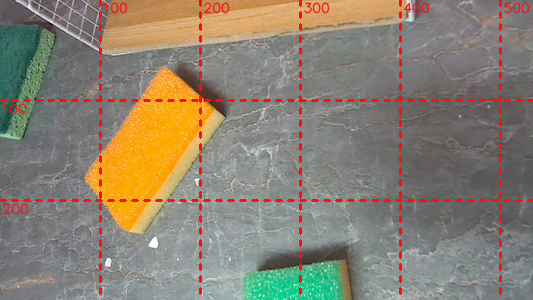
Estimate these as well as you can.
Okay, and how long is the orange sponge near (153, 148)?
115 millimetres end to end.
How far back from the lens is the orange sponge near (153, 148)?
That's 283 millimetres.
